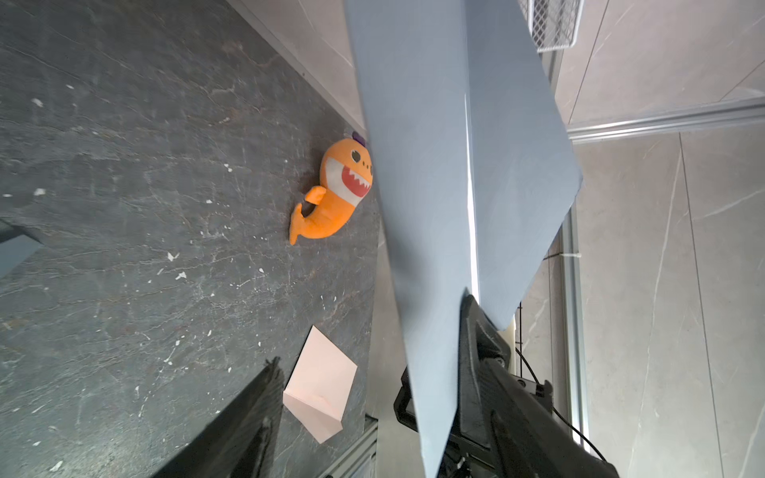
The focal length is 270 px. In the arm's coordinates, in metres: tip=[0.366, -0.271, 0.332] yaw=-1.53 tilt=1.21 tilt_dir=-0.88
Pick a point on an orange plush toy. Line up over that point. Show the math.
Orange plush toy: pixel (346, 163)
Where the gripper would land: (51, 314)
Gap right in the picture: about 0.314 m
Gap up in the picture: about 0.217 m
Picture right, in the arm's axes = (cos(yaw), sin(yaw)) = (cos(-1.53), sin(-1.53)) = (0.041, -0.999)
Picture up, in the arm's axes = (-sin(yaw), cos(yaw)) = (0.999, 0.041)
Move = gap right * picture right + gap up * picture up = 0.314 * (0.041, -0.999) + 0.217 * (0.999, 0.041) = (0.230, -0.305) m
Goal = tip + move = (0.366, -0.271) + (0.230, -0.305) = (0.596, -0.576) m
Length of the move = sqrt(0.230^2 + (-0.305)^2) = 0.382 m
Lined up before the move (within 0.02 m)? 0.382 >= 0.02, so no
